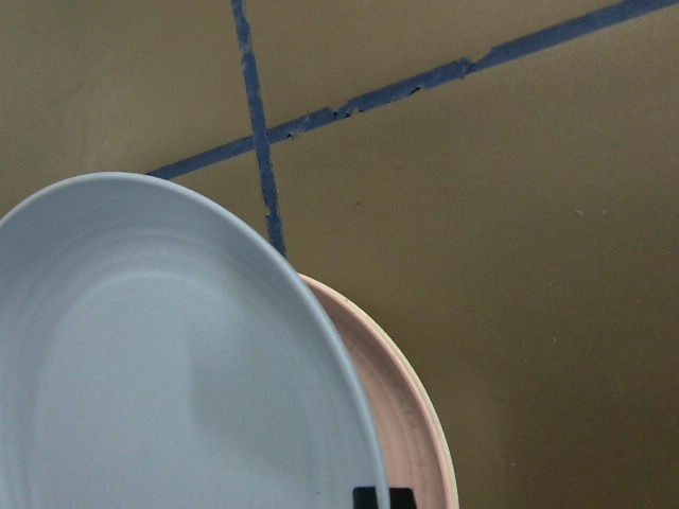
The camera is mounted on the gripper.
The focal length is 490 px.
Q1. Which of the surface at 203,298 and the surface at 480,161 is at the greater distance from the camera?
A. the surface at 480,161
B. the surface at 203,298
A1. A

Q2. which of the surface at 493,300 and the surface at 137,266 does the camera see from farther away
A. the surface at 493,300
B. the surface at 137,266
A2. A

Q3. please estimate depth for the surface at 290,67
A. 30 cm
B. 47 cm
C. 19 cm
D. 12 cm
A3. A

Q4. I'm trying to tell which is farther from the camera, the surface at 24,346 or the surface at 499,140.
A. the surface at 24,346
B. the surface at 499,140
A4. B

Q5. Tell me the distance between the surface at 480,161 and the surface at 203,298.
A. 15 cm
B. 7 cm
A5. A

Q6. Length of the straight line joining the surface at 493,300 and the surface at 499,140?
A. 11 cm
B. 8 cm
C. 4 cm
D. 6 cm
A6. B

